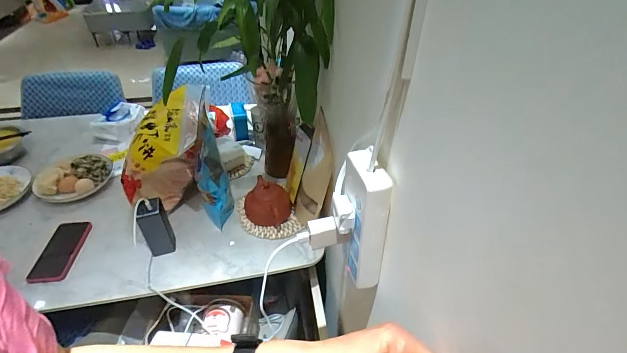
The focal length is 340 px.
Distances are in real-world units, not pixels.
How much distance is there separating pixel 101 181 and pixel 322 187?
61.7cm

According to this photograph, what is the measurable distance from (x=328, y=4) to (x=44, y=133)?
1061 millimetres

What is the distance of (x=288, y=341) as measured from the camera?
0.318 m

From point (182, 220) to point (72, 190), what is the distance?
313 mm

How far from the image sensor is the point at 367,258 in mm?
444

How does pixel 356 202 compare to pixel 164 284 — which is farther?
pixel 164 284

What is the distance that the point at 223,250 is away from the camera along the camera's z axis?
2.554ft

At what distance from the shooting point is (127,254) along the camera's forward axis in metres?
0.768

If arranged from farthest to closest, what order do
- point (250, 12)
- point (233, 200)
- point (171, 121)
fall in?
1. point (233, 200)
2. point (171, 121)
3. point (250, 12)

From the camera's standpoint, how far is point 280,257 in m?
0.770

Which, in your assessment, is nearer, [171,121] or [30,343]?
[30,343]

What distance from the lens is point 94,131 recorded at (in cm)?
106.3

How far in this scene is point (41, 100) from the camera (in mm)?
1273

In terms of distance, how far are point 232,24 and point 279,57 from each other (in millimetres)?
215

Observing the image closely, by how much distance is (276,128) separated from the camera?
0.907 m

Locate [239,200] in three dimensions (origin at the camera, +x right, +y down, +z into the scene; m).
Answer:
(-0.194, 0.063, 0.891)

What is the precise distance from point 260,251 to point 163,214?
0.224 metres

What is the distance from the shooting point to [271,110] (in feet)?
2.748

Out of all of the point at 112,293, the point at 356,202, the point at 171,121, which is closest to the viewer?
the point at 356,202

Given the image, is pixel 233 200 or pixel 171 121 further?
pixel 233 200

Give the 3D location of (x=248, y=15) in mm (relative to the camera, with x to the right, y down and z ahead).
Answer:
(-116, -285, 597)

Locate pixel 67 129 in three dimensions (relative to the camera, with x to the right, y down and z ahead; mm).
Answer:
(-835, -159, 1143)

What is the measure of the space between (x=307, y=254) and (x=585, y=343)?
19.47 inches
